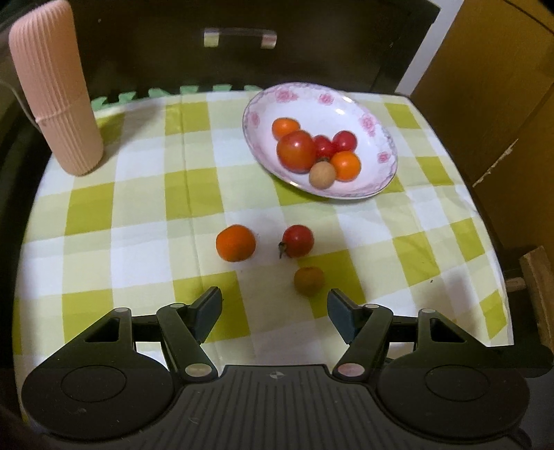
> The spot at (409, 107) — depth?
37.7 cm
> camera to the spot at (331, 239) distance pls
25.1 cm
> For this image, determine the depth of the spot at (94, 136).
20.6 cm
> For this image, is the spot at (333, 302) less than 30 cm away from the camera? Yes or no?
yes
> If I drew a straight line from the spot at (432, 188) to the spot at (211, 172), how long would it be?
29.1 cm
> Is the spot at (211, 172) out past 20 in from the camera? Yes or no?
no
